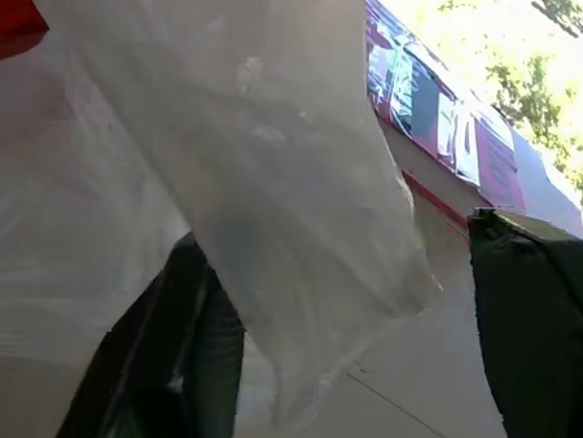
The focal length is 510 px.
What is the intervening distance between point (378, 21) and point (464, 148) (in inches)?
5.45

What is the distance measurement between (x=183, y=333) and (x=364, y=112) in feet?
0.175

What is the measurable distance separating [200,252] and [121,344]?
18 millimetres

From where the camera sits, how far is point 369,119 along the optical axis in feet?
0.312

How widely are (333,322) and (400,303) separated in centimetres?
1.2

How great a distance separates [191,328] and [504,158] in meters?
0.492

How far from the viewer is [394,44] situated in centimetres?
45.2

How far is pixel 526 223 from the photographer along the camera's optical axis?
0.278 ft

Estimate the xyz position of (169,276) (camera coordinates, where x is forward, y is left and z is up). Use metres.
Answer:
(0.071, 0.016, -0.008)

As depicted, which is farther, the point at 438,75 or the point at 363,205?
the point at 438,75

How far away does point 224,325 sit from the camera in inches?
2.99

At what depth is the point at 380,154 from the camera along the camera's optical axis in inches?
3.67

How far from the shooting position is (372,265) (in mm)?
87

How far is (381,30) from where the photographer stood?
0.445 m

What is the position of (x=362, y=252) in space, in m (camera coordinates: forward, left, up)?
(0.086, -0.012, -0.005)

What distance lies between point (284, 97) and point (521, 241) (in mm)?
45

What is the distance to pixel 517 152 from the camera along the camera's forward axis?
54.0 centimetres

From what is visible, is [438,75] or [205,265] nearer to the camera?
[205,265]

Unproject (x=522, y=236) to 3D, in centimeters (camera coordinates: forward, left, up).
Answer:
(7.8, -3.6, -0.3)

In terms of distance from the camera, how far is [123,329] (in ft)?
0.216
